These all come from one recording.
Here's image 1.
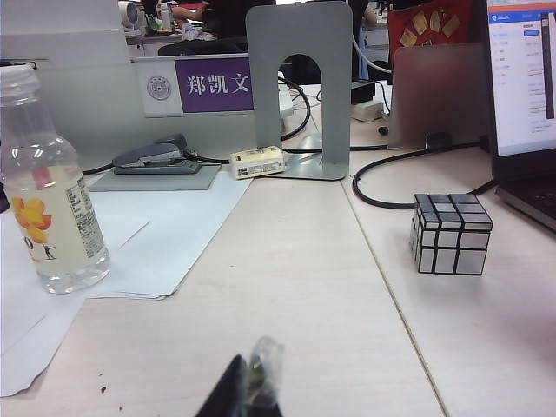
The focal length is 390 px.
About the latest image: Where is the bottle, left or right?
left
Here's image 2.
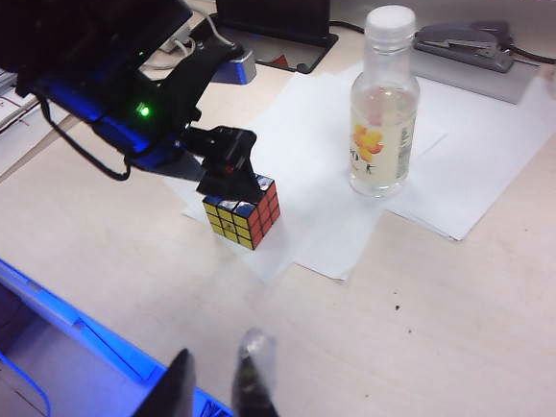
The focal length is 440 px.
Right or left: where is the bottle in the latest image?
right
